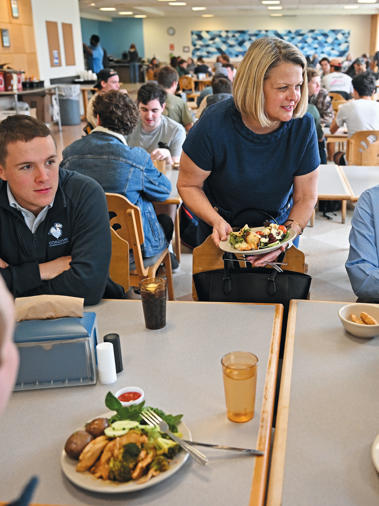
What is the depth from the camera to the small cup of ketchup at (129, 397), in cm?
110.8
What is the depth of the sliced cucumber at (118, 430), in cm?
95.2
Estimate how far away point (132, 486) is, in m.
0.92
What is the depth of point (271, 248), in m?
1.79
